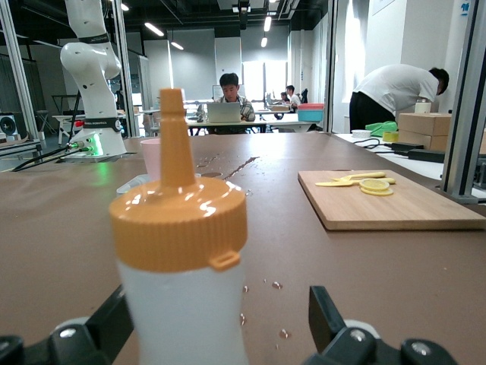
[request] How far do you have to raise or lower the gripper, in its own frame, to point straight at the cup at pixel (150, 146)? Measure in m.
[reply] up: 0.084
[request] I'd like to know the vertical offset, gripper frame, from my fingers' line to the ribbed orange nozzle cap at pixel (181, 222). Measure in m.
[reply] up: 0.057
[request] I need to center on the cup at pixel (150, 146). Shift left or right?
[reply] left
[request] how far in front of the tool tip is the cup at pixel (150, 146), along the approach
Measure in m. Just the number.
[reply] 0.398
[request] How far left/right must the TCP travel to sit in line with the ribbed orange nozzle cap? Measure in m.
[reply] left: 0.009
